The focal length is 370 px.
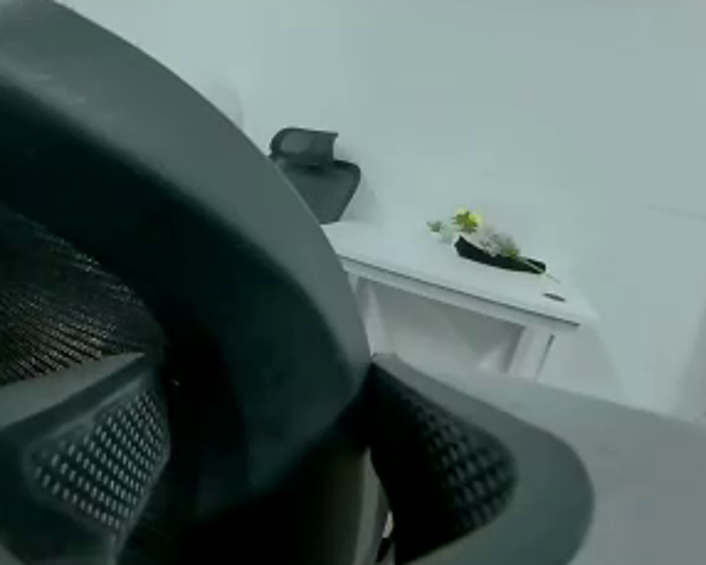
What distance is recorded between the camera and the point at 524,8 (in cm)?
133.4

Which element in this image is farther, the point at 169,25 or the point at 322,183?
the point at 169,25

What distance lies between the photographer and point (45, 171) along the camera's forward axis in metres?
0.055

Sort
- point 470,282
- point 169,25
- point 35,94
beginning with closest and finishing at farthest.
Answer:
point 35,94 < point 470,282 < point 169,25

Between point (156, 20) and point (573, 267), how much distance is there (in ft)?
9.672

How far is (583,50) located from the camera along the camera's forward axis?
1.310 meters

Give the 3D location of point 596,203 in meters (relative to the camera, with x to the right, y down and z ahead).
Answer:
(0.994, -0.262, 1.440)

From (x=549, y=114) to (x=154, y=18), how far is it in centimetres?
262.6

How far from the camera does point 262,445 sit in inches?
4.33

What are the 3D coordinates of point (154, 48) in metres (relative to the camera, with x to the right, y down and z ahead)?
(-1.377, -1.620, 2.025)

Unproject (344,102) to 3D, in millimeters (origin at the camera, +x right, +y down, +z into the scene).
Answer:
(-15, -863, 1685)

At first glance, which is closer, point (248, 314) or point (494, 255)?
point (248, 314)

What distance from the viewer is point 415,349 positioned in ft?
6.138

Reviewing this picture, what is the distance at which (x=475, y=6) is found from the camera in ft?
4.577

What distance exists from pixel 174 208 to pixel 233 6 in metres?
2.445

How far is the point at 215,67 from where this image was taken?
6.170 ft

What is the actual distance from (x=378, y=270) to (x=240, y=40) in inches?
64.30

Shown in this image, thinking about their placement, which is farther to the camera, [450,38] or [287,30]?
[287,30]

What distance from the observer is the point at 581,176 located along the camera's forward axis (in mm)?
1437

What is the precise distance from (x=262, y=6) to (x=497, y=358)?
7.273 ft

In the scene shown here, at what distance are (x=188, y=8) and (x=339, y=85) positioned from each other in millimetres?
1330

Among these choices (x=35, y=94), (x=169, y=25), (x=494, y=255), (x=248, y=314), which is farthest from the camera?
(x=169, y=25)

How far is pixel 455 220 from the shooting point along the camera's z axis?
157.5 centimetres
